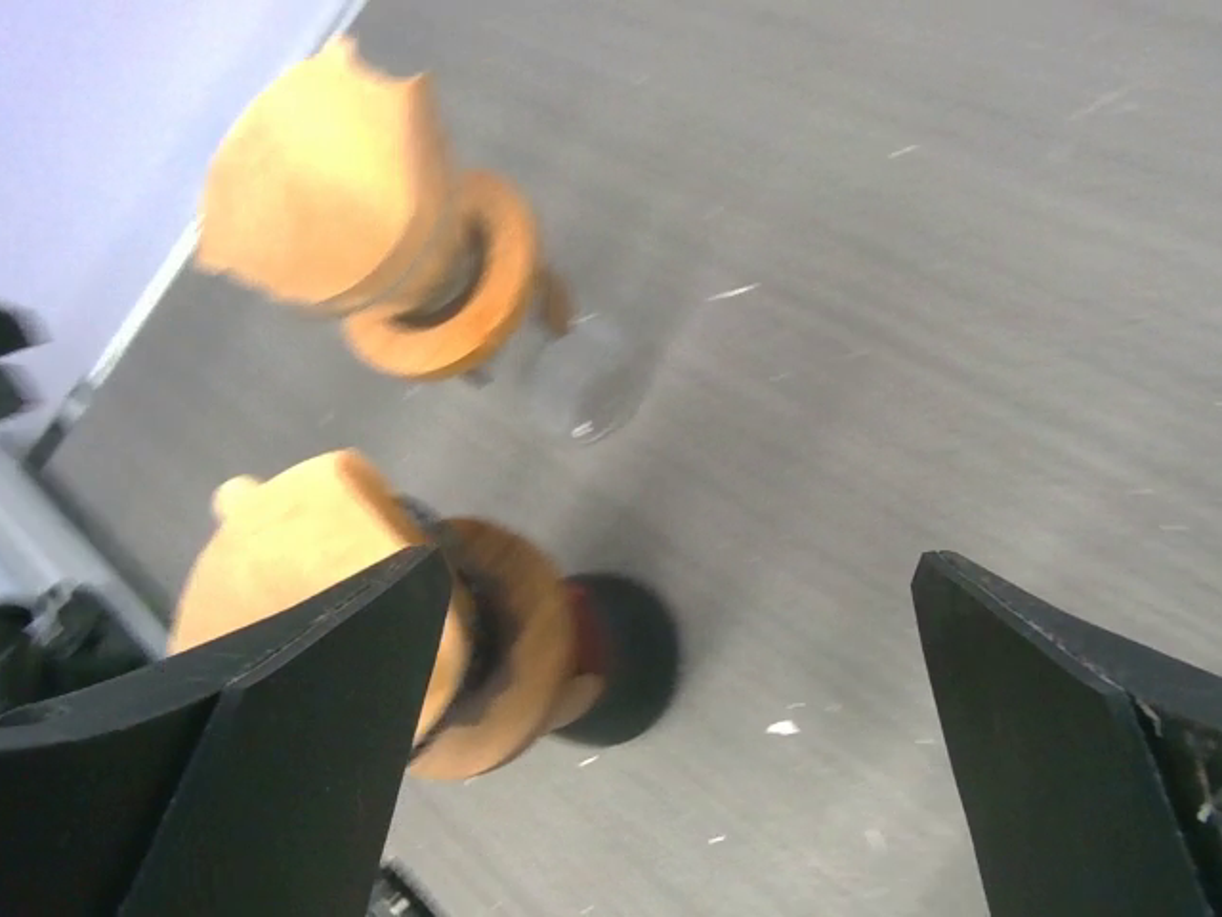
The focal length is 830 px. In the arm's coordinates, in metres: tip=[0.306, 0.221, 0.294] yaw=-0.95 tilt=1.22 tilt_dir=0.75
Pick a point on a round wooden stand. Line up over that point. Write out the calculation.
Round wooden stand: pixel (316, 524)
Spot straight below the gripper: (867, 681)
Offset right in the picture ≈ -0.137 m
Offset up in the picture ≈ 0.034 m
Picture right, in the arm's axes = (cos(yaw), sin(yaw)) = (cos(-0.95), sin(-0.95)) = (0.582, -0.813)
Picture up, in the arm's axes = (-sin(yaw), cos(yaw)) = (0.813, 0.582)
Move = offset right × picture right + offset up × picture up = -0.137 × (0.582, -0.813) + 0.034 × (0.813, 0.582) = (-0.052, 0.131) m
Goal = tip + move = (0.306, 0.221) + (-0.052, 0.131) = (0.254, 0.352) m
Length of the move = √((-0.052)² + 0.131²) = 0.141 m
Lined up already (within 0.02 m)? 0.141 ≥ 0.02, so no
